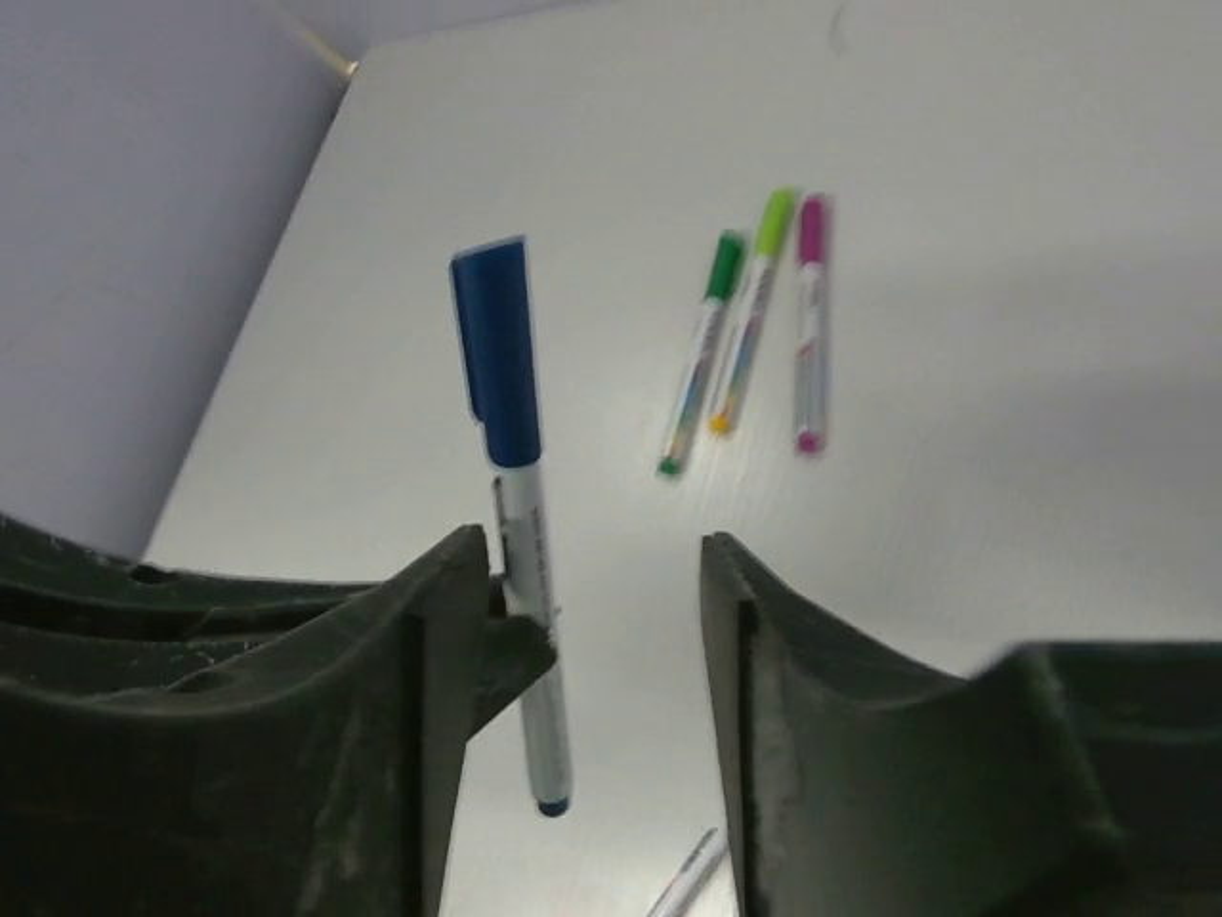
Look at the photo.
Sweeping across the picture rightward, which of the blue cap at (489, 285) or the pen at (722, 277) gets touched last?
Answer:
The pen
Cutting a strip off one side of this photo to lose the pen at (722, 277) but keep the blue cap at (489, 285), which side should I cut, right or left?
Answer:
Right
